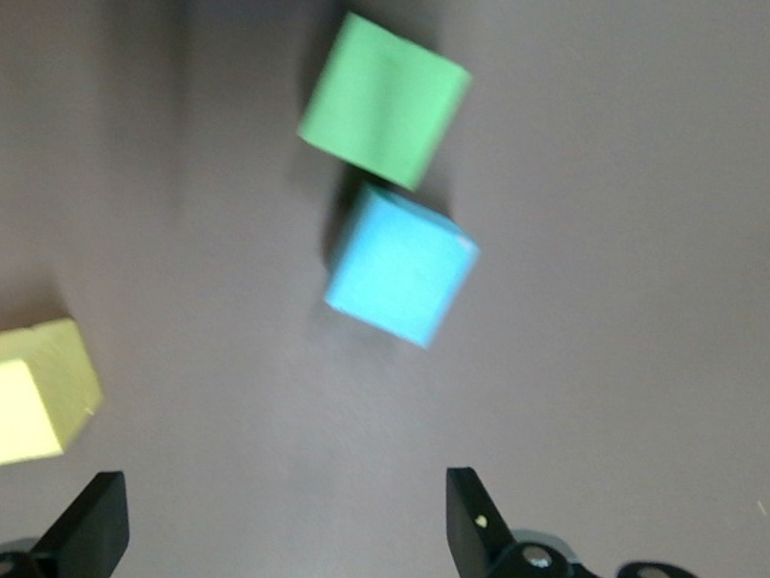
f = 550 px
What's the distance from the claw tips to the dimpled blue block at [402, 260]? [cm]
14.2 centimetres
How far does the hand need to go straight ahead to be even with the green block at [387, 96]? [cm]
10.6 centimetres
With respect to the gripper, is the green block at [387, 96] located on the left or on the right?
right
